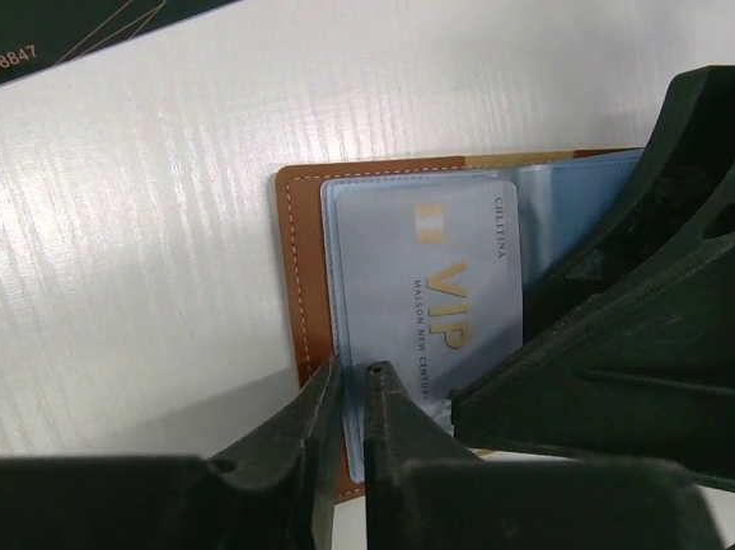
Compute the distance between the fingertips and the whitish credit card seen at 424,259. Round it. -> Looks like 4 cm.
